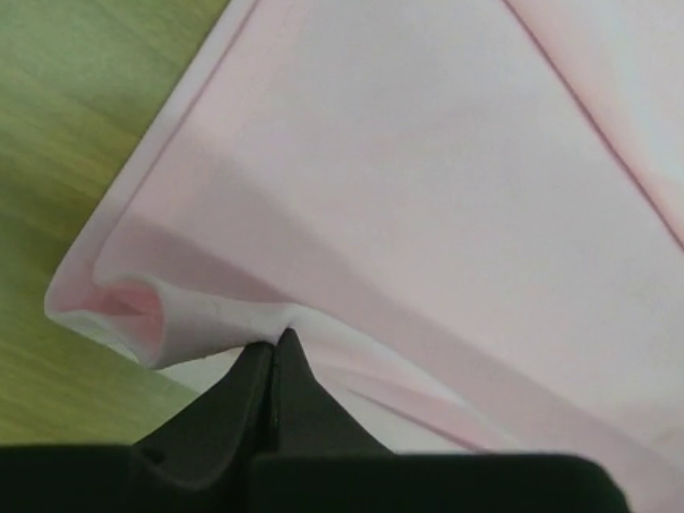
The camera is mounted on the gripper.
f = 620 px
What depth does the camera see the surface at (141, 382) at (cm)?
21.9 centimetres

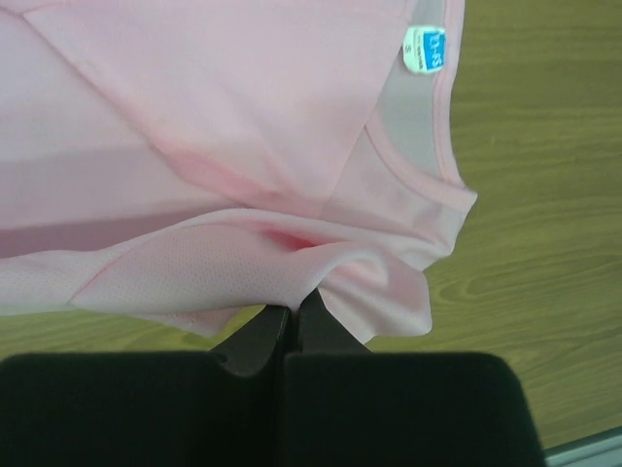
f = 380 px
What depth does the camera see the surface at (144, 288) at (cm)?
14.1 centimetres

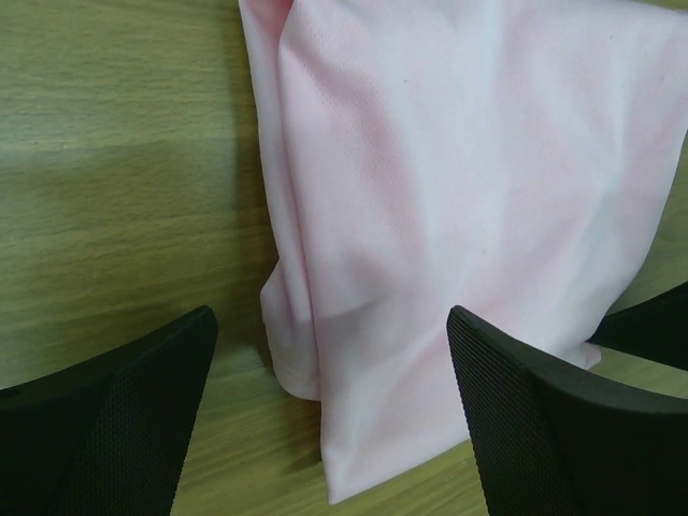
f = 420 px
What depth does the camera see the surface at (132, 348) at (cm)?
10.4 centimetres

